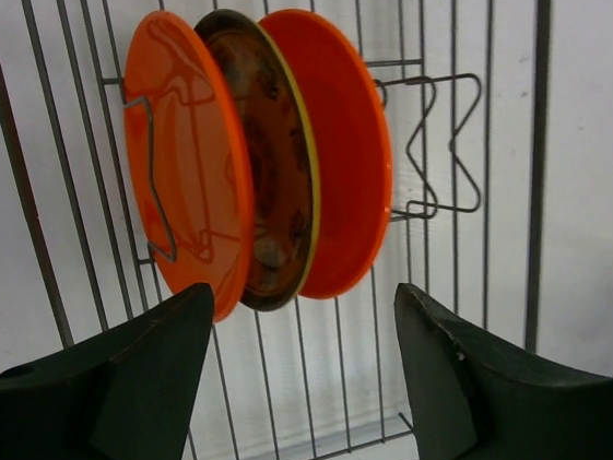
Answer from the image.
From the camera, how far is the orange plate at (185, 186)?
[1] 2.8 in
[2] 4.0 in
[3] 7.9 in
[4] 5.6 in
[3]
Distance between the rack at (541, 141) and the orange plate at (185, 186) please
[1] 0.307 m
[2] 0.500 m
[1]
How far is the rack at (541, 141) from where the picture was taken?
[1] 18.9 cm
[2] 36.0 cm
[2]
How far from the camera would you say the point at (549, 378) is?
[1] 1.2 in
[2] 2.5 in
[2]
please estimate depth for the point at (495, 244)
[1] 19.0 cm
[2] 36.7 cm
[2]
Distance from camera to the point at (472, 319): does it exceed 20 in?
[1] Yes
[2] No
[2]
